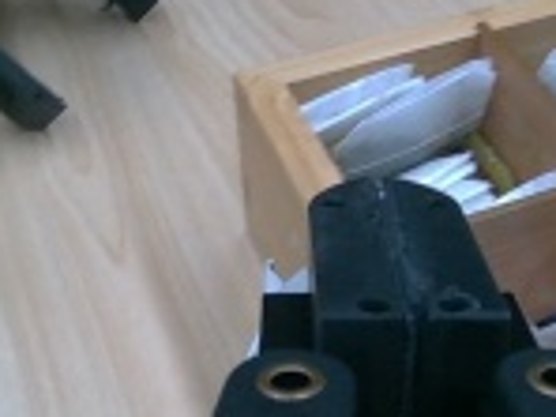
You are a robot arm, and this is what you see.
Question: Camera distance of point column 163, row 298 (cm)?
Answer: 28.2 centimetres

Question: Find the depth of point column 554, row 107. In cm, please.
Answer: 22.7 centimetres

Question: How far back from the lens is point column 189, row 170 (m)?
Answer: 0.321 metres

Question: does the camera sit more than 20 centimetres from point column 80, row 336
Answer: Yes

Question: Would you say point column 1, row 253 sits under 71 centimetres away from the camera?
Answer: Yes

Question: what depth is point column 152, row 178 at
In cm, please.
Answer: 32.0 centimetres

